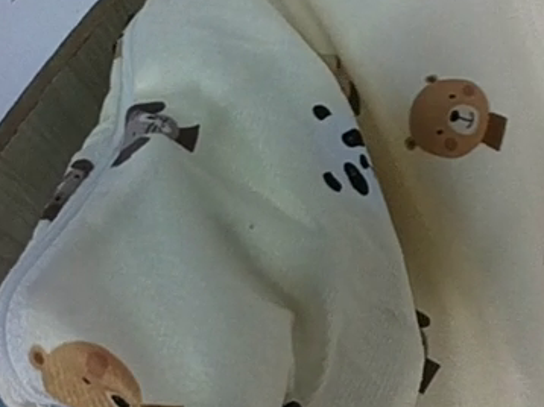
Of point column 324, row 301 and point column 496, row 337, the one with the larger depth is point column 496, row 337.
Of the two, point column 72, row 38 and point column 249, row 125, the farther is point column 72, row 38.
Along the camera's viewing axis, point column 254, row 268 is 10.2cm out.
The camera is separated from point column 374, row 137 by 17.9cm.
